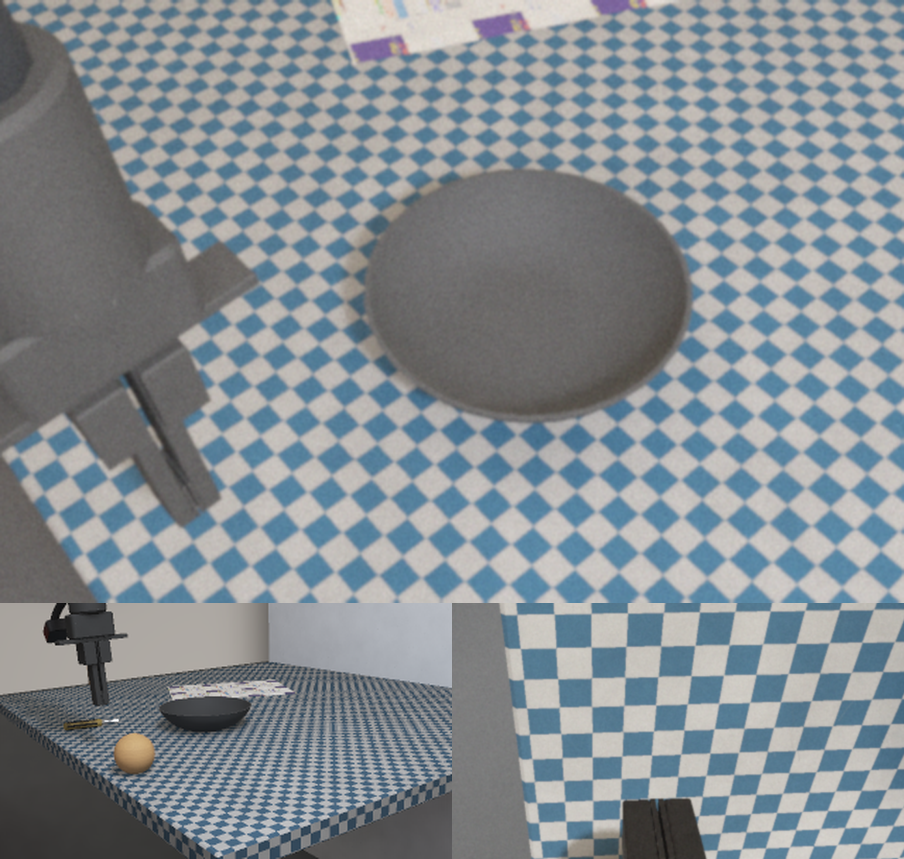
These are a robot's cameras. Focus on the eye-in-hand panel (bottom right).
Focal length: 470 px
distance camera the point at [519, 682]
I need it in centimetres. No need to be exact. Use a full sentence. Seen from the camera, the point at [519, 682] lies at a depth of 19 cm.
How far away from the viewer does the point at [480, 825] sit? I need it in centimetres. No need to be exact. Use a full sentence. The point at [480, 825] is at a depth of 109 cm.
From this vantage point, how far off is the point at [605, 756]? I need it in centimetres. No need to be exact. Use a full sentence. In camera coordinates, the point at [605, 756] has a depth of 22 cm.
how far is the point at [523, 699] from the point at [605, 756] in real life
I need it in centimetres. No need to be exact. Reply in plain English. Straight-line distance, the point at [605, 756] to the point at [523, 699]: 5 cm.
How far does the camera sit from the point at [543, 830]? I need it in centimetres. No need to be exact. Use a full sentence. The camera is separated from the point at [543, 830] by 24 cm.
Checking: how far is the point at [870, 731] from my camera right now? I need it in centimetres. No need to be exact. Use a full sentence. The distance between the camera and the point at [870, 731] comes out to 24 cm.
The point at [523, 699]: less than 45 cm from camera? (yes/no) yes
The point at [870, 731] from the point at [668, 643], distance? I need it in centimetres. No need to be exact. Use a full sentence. The distance from the point at [870, 731] to the point at [668, 643] is 11 cm.
